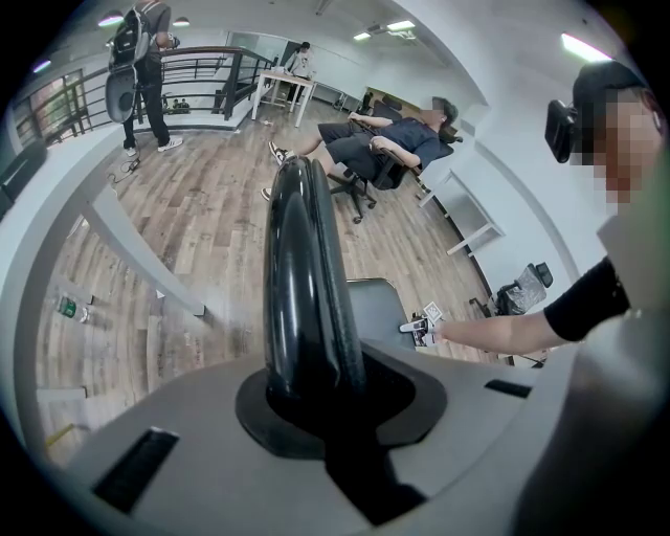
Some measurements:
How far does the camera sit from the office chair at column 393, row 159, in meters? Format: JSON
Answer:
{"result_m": 0.890}
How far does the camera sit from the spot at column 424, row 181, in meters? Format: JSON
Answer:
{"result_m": 2.917}
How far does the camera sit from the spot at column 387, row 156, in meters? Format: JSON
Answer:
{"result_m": 0.889}
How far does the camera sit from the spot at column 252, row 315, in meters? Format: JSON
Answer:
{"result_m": 0.702}
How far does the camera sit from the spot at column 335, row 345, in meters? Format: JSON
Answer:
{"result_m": 0.068}
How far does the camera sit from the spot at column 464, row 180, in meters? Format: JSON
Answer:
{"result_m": 2.220}
